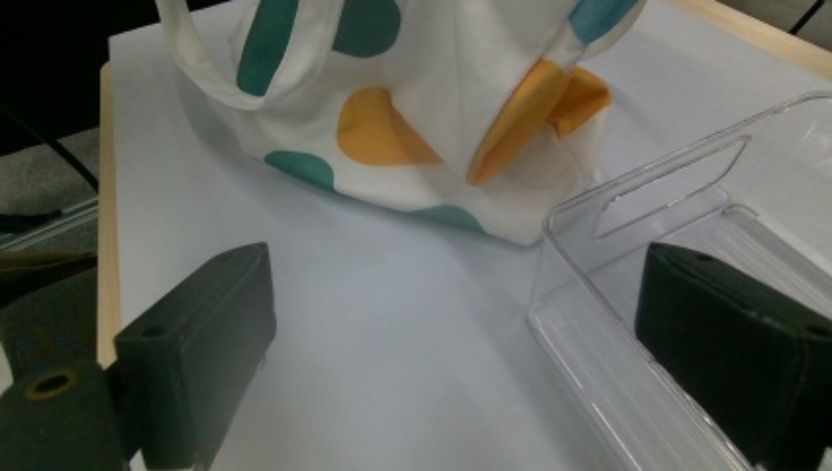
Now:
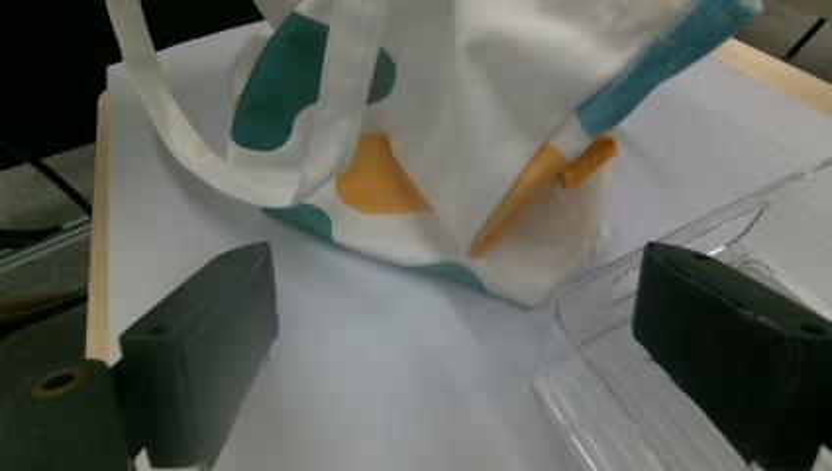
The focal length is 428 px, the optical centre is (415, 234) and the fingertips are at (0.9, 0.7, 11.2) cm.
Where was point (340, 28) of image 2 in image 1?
out of view
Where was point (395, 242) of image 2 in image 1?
[395, 189]
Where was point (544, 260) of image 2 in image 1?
[539, 200]
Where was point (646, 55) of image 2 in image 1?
out of view
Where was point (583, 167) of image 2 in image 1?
[576, 117]
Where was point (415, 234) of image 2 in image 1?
[415, 182]
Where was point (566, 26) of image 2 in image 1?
out of view
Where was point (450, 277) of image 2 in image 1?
[448, 222]
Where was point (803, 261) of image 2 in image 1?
[785, 204]
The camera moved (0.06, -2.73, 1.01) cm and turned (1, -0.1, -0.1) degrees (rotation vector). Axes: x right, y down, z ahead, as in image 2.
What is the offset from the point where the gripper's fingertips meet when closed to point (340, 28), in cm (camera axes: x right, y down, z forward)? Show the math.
In image 1: out of view, so can't triangulate
Estimated depth ~ 16.6 cm
Right of the camera = (x - centre x) * depth / focal length = (340 - 415) * 16.6 / 428 = -2.9 cm
Down from the camera = (y - centre y) * depth / focal length = (28 - 234) * 16.6 / 428 = -8.0 cm
Offset = (right, down, depth) - fingertips = (-2.9, -8.0, 16.6) - (0.9, 0.7, 11.2) = (-3.8, -8.7, 5.4) cm
Would the fingertips close on that exact spot? no
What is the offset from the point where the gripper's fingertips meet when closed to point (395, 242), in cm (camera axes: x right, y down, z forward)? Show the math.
In image 1: (395, 189)
Lens distortion: small
With the camera's turn undone = (395, 189) rotated by (-1, 0.1, 0.1) degrees = (396, 197)
Shift in y = 197 - 242 = -45 px
Pixels from centre = 197 - 234 = -37 px
Depth = (focal length * move down - pixels from centre * move ahead) / shift = (428 * (-2.73) - (-37) * 1.01) / (-45) = (-1168.44 - (-37.37)) / (-45) = -1131.07 / (-45) = 25.1 cm
Right of the camera = (x - centre x) * depth / focal length = (395 - 415) * 25.1 / 428 = -1.2 cm
Down from the camera = (y - centre y) * depth / focal length = (242 - 234) * 25.1 / 428 = 0.5 cm
Offset = (right, down, depth) - fingertips = (-1.2, 0.5, 25.1) - (0.9, 0.7, 11.2) = (-2.1, -0.2, 13.9) cm
Would the fingertips close on that exact spot? no
